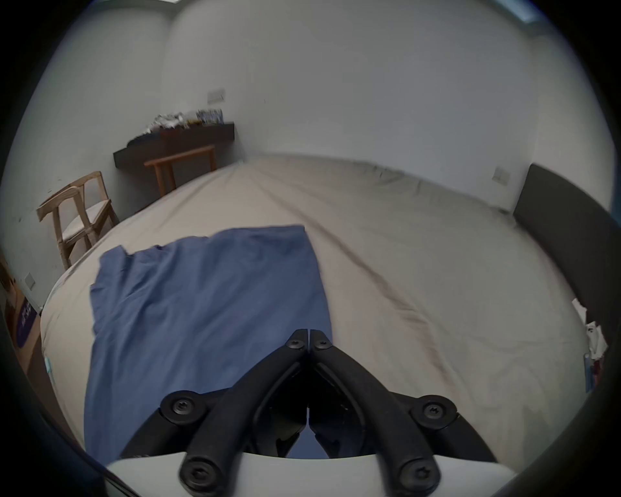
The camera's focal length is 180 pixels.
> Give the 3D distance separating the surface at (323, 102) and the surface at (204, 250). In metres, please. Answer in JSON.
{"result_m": 1.126}
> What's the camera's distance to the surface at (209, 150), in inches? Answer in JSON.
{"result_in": 33.8}
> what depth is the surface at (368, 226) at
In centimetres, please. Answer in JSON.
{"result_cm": 39.7}
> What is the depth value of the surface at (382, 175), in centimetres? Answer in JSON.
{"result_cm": 79.9}
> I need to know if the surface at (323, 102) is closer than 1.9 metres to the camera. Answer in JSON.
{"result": true}
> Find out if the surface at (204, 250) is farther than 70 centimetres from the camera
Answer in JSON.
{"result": false}
